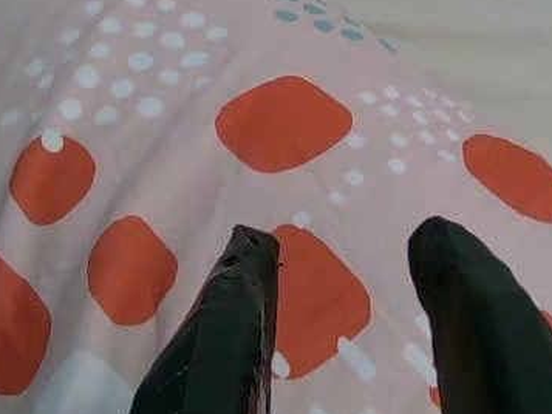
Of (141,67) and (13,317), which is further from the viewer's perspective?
(141,67)

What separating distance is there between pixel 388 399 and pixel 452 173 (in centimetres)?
11.1

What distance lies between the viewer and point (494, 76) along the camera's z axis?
0.543 meters

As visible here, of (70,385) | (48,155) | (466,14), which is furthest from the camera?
(466,14)

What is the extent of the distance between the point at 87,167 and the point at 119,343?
9.7 cm

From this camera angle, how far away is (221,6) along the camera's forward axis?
38.0 centimetres

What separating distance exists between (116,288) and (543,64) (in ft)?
1.457

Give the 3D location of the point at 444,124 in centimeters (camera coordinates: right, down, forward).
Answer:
(8.5, -4.2, 31.7)

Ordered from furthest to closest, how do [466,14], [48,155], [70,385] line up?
[466,14] → [48,155] → [70,385]

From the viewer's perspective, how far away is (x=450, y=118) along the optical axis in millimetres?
323

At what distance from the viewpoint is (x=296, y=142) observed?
300mm

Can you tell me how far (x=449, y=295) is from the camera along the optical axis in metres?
0.090

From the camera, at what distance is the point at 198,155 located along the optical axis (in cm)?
30.3

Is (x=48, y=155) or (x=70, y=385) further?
(x=48, y=155)

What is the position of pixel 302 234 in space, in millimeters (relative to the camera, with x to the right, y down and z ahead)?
(11, 11, 270)

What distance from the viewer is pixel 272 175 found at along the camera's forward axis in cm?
29.0

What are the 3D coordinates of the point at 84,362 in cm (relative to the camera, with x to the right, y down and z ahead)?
(-8.0, 6.4, 26.3)

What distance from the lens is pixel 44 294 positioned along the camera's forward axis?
0.287m

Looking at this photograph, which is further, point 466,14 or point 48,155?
point 466,14

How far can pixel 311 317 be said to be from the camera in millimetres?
251

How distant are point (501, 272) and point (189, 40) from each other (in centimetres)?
30.2

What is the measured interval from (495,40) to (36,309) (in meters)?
0.463
